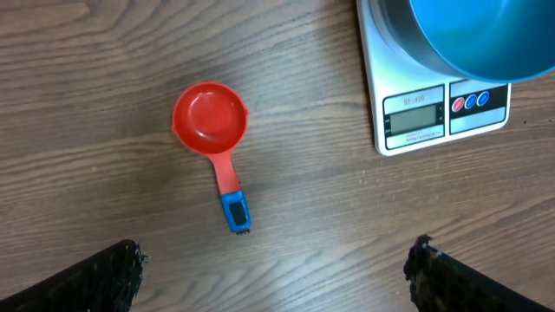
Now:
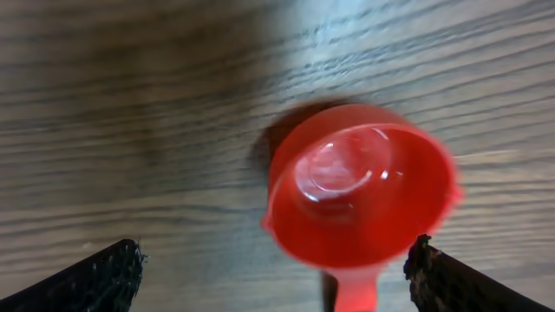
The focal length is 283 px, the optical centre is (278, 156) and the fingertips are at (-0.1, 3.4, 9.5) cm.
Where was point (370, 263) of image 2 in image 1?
[227, 149]
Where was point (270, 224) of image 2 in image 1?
[175, 127]
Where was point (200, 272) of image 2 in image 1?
[153, 182]
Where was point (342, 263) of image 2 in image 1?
[215, 151]
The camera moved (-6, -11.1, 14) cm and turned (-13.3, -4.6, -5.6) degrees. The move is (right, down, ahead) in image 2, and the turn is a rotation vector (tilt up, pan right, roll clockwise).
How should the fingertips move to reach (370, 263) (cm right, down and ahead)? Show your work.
Same point in image 1: (227, 149)
Lens distortion: small
Without the rotation = (227, 149) rotated by (13.3, 4.6, 5.6) degrees = (253, 78)
Parallax in y = 78 - 263 = -185 px
Pixels from centre = 78 - 156 = -78 px
Depth = (focal length * move down - pixels from centre * move ahead) / parallax = (283 * (-11.1) - (-78) * 14) / (-185) = (-3141.3 - (-1092)) / (-185) = -2049.3 / (-185) = 11.1 cm
Right of the camera = (x - centre x) * depth / focal length = (370 - 278) * 11.1 / 283 = 3.6 cm
Down from the camera = (y - centre y) * depth / focal length = (263 - 156) * 11.1 / 283 = 4.2 cm
From the fingertips = (right, down, depth) - fingertips = (3.6, 4.2, 11.1) - (-0.1, 3.4, 9.5) = (3.7, 0.8, 1.6) cm
Between the fingers? maybe
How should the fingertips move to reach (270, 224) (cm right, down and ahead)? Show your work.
Same point in image 1: (175, 127)
Lens distortion: small
Without the rotation = (175, 127) rotated by (13.3, 4.6, 5.6) degrees = (202, 50)
Parallax in y = 50 - 224 = -174 px
Pixels from centre = 50 - 156 = -106 px
Depth = (focal length * move down - pixels from centre * move ahead) / parallax = (283 * (-11.1) - (-106) * 14) / (-174) = (-3141.3 - (-1484)) / (-174) = -1657.3 / (-174) = 9.5 cm
Right of the camera = (x - centre x) * depth / focal length = (270 - 278) * 9.5 / 283 = -0.3 cm
Down from the camera = (y - centre y) * depth / focal length = (224 - 156) * 9.5 / 283 = 2.3 cm
From the fingertips = (right, down, depth) - fingertips = (-0.3, 2.3, 9.5) - (-0.1, 3.4, 9.5) = (-0.2, -1.1, 0.0) cm
Between the fingers? yes
